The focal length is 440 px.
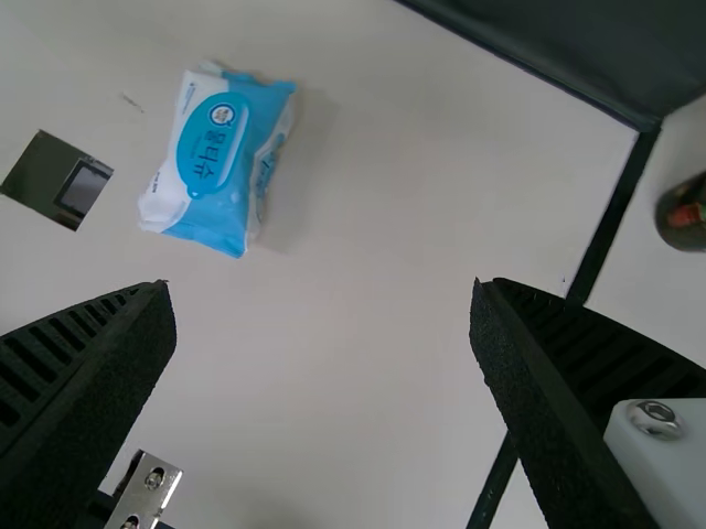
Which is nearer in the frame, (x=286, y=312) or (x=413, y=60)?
(x=286, y=312)

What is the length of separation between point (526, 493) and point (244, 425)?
0.779 feet

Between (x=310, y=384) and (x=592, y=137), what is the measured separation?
33.2cm

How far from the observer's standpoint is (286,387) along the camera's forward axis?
0.348m

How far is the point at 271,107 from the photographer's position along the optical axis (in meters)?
0.321

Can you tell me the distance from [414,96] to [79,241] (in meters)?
0.306

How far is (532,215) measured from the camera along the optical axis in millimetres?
379

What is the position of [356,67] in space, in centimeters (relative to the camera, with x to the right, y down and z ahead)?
(0.3, -17.3, 38.1)

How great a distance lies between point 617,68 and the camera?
1.145ft

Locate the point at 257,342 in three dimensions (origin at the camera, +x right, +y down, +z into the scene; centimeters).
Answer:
(-7.8, 6.3, 35.0)

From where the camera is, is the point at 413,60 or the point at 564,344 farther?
the point at 413,60

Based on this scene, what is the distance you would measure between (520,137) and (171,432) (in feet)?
1.260

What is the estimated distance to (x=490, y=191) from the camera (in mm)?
378

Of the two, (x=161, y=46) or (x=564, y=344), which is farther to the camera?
(x=161, y=46)

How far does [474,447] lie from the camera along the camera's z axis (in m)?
0.354

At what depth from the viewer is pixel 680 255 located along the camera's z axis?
1.266 feet

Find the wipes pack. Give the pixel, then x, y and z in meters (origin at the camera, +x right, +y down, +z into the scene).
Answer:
[215, 160], at (-0.096, -0.072, 0.300)

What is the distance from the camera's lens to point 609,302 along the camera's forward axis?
0.376m
